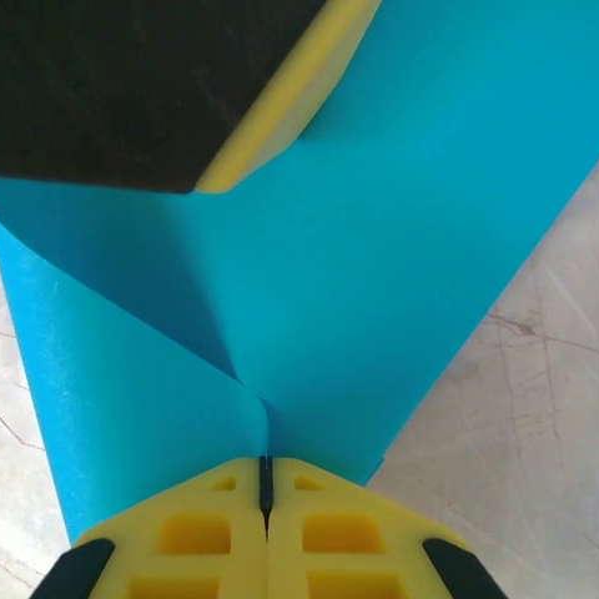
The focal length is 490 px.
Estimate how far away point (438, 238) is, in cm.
8.4
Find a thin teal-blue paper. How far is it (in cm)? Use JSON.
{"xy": [303, 300], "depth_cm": 9.0}
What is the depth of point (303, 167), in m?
0.087
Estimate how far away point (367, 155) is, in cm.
8.5
